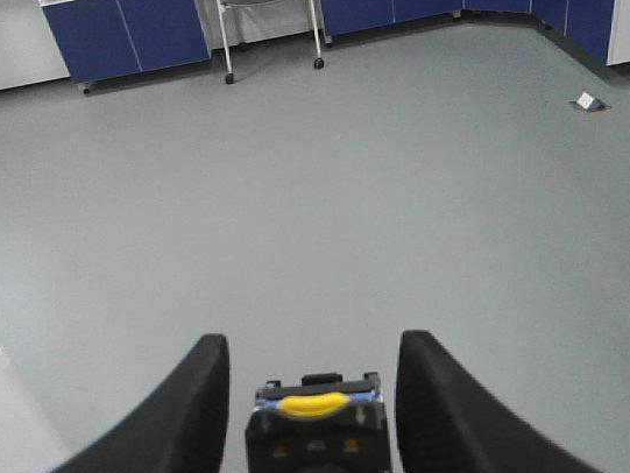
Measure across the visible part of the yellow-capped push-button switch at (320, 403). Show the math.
Actual size ≈ 1.8 cm
Endpoints: (279, 408), (348, 401)
Apparent size = √((348 − 279)² + (408 − 401)²) = 69 px
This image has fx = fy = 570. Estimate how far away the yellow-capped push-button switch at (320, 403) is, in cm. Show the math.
Distance = focal length × actual size ÷ apparent size = 570 × 1.8 ÷ 69 = 14.9 cm
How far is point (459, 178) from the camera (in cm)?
199.9
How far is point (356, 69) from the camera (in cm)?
299.8
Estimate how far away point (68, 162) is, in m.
2.645
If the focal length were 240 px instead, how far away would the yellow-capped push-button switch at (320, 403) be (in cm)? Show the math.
Distance = focal length × actual size ÷ apparent size = 240 × 1.8 ÷ 69 = 6.3 cm
